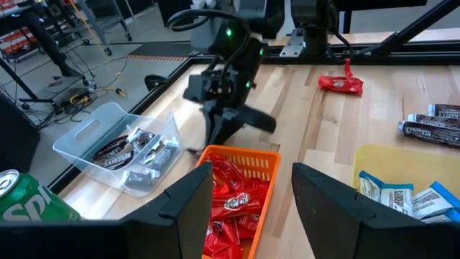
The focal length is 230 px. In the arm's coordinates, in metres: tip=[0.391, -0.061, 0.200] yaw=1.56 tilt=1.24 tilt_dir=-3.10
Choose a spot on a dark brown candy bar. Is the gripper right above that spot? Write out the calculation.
Dark brown candy bar: at (443, 136)
Going straight down, the gripper lands: below the picture
Offset right in the picture: about 0.267 m
Offset up in the picture: about 0.180 m
Picture right, in the arm's axes = (cos(yaw), sin(yaw)) = (cos(1.56), sin(1.56)) = (0.011, 1.000)
Picture up, in the arm's axes = (-sin(yaw), cos(yaw)) = (-1.000, 0.011)
Move = offset right * picture right + offset up * picture up = 0.267 * (0.011, 1.000) + 0.180 * (-1.000, 0.011) = (-0.177, 0.269) m
New position = tip + move = (0.391, -0.061) + (-0.177, 0.269) = (0.214, 0.208) m
Length of the move = sqrt((-0.177)^2 + 0.269^2) = 0.322 m
Lined up (within 0.02 m)? 0.322 >= 0.02, so no
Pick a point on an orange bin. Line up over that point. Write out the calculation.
Orange bin: at (257, 162)
Going straight down, the gripper lands: below the picture
Offset right in the picture: about -0.001 m
Offset up in the picture: about 0.156 m
Picture right, in the arm's axes = (cos(yaw), sin(yaw)) = (cos(1.56), sin(1.56)) = (0.011, 1.000)
Picture up, in the arm's axes = (-sin(yaw), cos(yaw)) = (-1.000, 0.011)
Move = offset right * picture right + offset up * picture up = -0.001 * (0.011, 1.000) + 0.156 * (-1.000, 0.011) = (-0.156, 0.001) m
New position = tip + move = (0.391, -0.061) + (-0.156, 0.001) = (0.235, -0.060) m
Length of the move = sqrt((-0.156)^2 + 0.001^2) = 0.156 m
Lined up before moving (within 0.02 m)? 0.156 >= 0.02, so no
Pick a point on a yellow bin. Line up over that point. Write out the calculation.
Yellow bin: at (399, 165)
Going straight down, the gripper lands: below the picture
Offset right in the picture: about 0.170 m
Offset up in the picture: about 0.118 m
Picture right, in the arm's axes = (cos(yaw), sin(yaw)) = (cos(1.56), sin(1.56)) = (0.011, 1.000)
Picture up, in the arm's axes = (-sin(yaw), cos(yaw)) = (-1.000, 0.011)
Move = offset right * picture right + offset up * picture up = 0.170 * (0.011, 1.000) + 0.118 * (-1.000, 0.011) = (-0.116, 0.171) m
New position = tip + move = (0.391, -0.061) + (-0.116, 0.171) = (0.275, 0.110) m
Length of the move = sqrt((-0.116)^2 + 0.171^2) = 0.207 m
Lined up before moving (within 0.02 m)? 0.207 >= 0.02, so no
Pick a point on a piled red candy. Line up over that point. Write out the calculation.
Piled red candy: at (240, 191)
Going straight down, the gripper lands: below the picture
Offset right in the picture: about -0.027 m
Offset up in the picture: about 0.115 m
Picture right, in the arm's axes = (cos(yaw), sin(yaw)) = (cos(1.56), sin(1.56)) = (0.011, 1.000)
Picture up, in the arm's axes = (-sin(yaw), cos(yaw)) = (-1.000, 0.011)
Move = offset right * picture right + offset up * picture up = -0.027 * (0.011, 1.000) + 0.115 * (-1.000, 0.011) = (-0.115, -0.026) m
New position = tip + move = (0.391, -0.061) + (-0.115, -0.026) = (0.276, -0.087) m
Length of the move = sqrt((-0.115)^2 + (-0.026)^2) = 0.118 m
Lined up before moving (within 0.02 m)? 0.118 >= 0.02, so no
